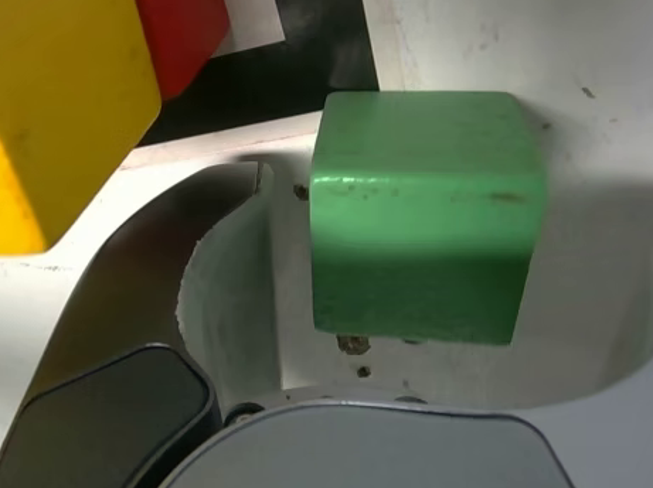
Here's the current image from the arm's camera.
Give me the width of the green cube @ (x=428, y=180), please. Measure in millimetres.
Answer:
40
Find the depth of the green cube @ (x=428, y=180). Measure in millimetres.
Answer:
95
